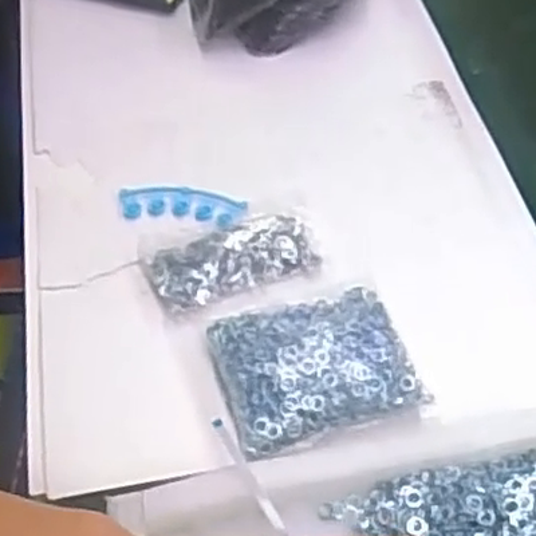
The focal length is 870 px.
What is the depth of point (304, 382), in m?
0.550
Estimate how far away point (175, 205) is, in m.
0.664
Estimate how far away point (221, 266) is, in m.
0.618
